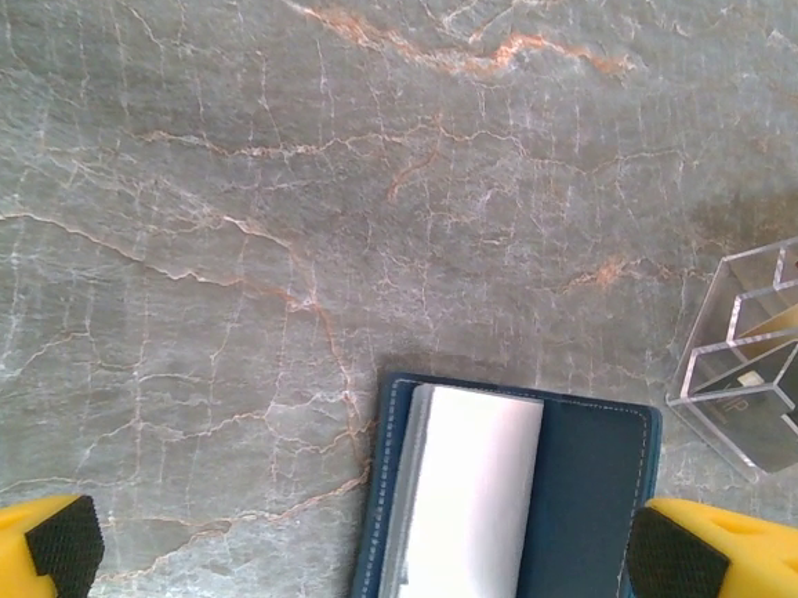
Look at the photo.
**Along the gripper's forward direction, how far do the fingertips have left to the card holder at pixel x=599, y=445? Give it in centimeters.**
Something like 8.5 cm.

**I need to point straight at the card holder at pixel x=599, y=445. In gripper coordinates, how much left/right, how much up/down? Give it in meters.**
Move the gripper 0.083 m to the right and 0.050 m down.

